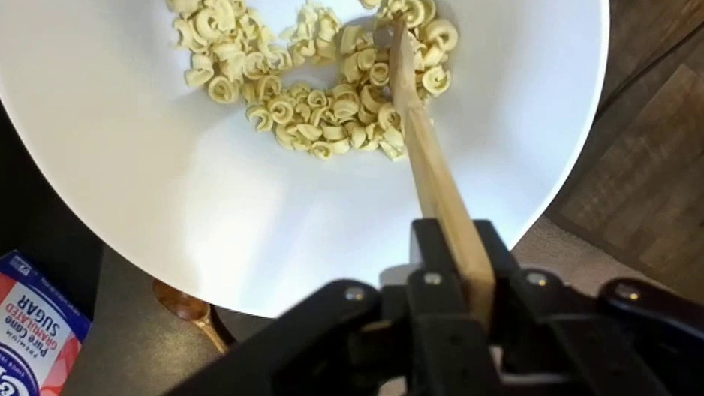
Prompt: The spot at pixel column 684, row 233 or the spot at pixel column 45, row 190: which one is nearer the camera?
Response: the spot at pixel column 45, row 190

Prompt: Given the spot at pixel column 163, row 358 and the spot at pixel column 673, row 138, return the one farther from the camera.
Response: the spot at pixel column 673, row 138

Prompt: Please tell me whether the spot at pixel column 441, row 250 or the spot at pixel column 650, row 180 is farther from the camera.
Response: the spot at pixel column 650, row 180

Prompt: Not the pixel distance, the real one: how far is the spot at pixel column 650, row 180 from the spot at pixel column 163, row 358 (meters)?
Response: roughly 1.27 meters

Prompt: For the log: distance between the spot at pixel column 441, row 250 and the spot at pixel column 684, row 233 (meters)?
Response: roughly 1.56 meters

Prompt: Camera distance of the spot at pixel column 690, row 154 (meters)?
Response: roughly 1.35 meters

